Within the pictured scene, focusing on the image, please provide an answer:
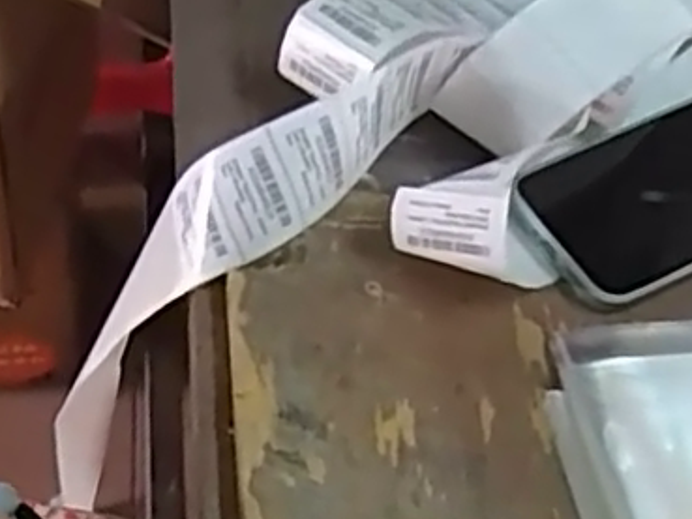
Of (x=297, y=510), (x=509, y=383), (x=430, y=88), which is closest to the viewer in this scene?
(x=297, y=510)

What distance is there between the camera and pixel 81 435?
0.667 m

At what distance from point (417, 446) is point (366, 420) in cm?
2.2

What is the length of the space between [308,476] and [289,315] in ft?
0.251

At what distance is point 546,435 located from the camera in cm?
46.1

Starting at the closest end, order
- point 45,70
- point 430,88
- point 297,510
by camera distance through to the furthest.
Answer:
point 297,510
point 430,88
point 45,70

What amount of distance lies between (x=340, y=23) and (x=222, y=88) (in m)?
0.067

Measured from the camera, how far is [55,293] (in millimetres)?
1096

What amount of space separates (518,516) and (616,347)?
90 mm

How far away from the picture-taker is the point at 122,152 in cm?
146.1

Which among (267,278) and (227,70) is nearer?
(267,278)

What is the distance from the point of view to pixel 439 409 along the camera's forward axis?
1.513 feet

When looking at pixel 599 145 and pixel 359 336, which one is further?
pixel 599 145

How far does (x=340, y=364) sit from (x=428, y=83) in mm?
143

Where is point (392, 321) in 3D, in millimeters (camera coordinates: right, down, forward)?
(19, 27, 483)

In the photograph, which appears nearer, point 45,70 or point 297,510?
point 297,510

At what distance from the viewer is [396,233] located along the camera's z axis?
486 millimetres

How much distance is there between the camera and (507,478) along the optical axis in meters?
0.448

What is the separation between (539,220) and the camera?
0.522 m

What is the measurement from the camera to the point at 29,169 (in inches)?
38.27

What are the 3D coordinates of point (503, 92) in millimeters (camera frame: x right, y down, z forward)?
(68, -74, 512)

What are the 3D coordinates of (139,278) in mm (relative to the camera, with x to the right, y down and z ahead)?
(-98, 9, 520)

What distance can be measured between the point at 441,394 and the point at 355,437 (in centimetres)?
4.4
